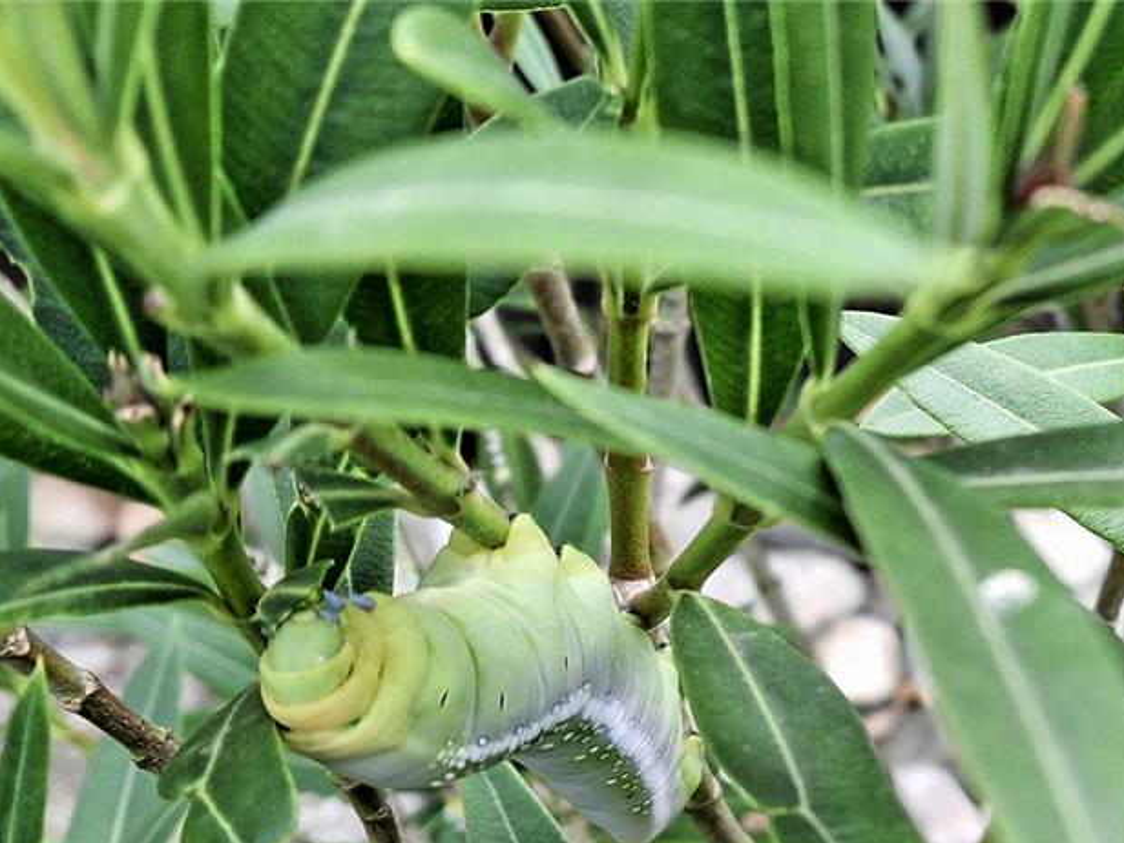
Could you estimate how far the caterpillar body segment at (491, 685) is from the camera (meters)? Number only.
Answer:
0.249
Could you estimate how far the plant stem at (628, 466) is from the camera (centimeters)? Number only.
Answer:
26.3
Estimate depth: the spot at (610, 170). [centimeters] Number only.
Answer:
16.9
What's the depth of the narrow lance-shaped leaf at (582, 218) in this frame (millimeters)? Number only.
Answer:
167
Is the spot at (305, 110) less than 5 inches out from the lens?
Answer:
nope
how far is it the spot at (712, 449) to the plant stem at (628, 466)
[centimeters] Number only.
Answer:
5.9
